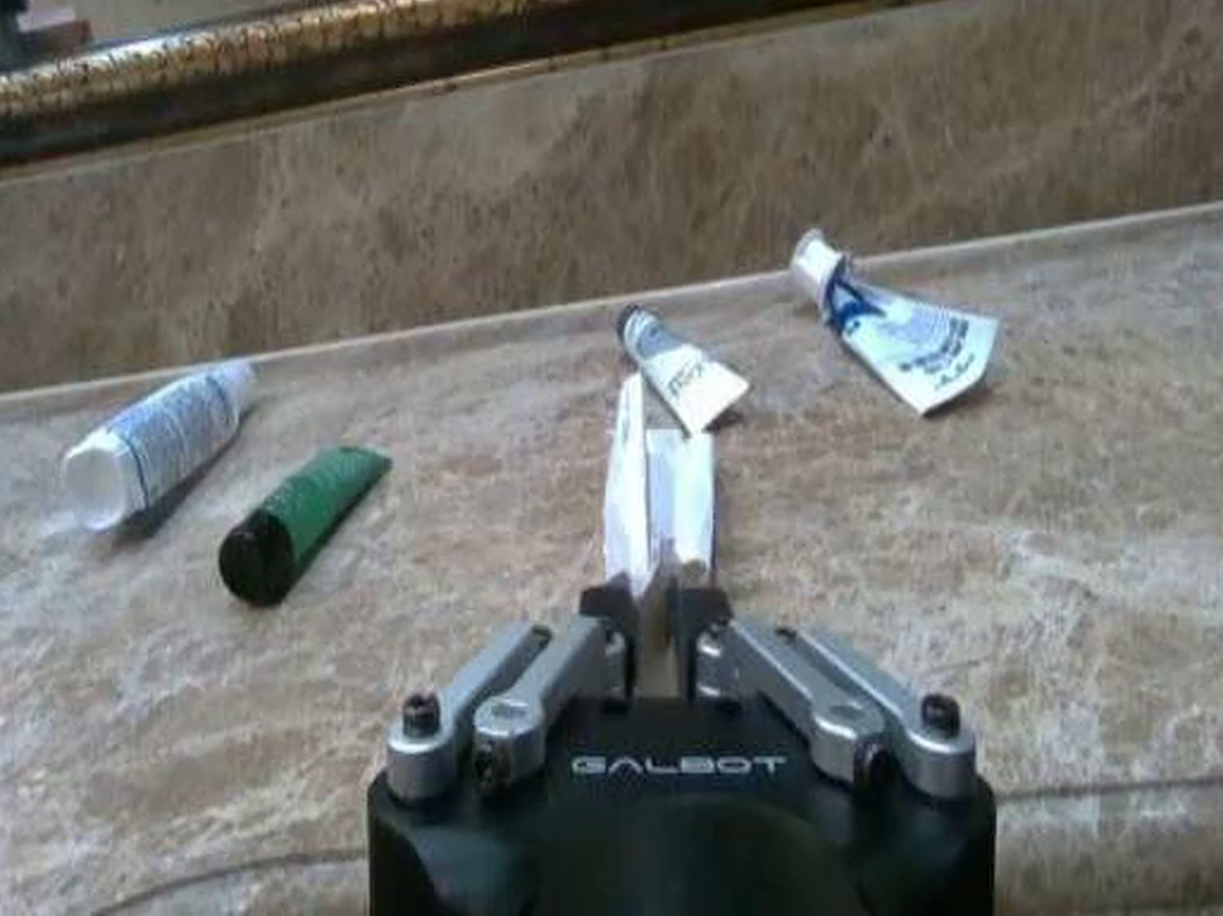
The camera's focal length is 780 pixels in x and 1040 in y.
> What does the white tube at (153,444) measure lengthwise? (Unit: inches) No need to be exact. Write numbers in words.
Five inches
> How far into the scene is the white tube at (153,444), counting from the camera? (Unit: inches) No need to be exact. Write numbers in words.
Fifteen inches
